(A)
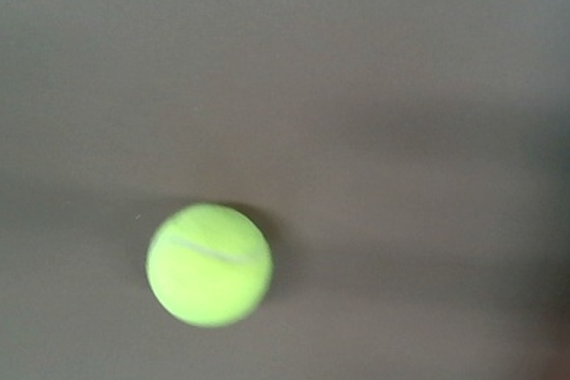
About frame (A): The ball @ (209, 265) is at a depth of 31 cm.
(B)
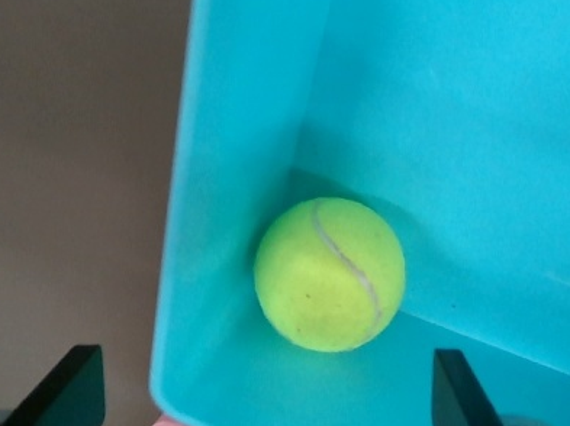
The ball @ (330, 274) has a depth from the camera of 22 cm.
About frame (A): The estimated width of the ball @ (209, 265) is 7 cm.
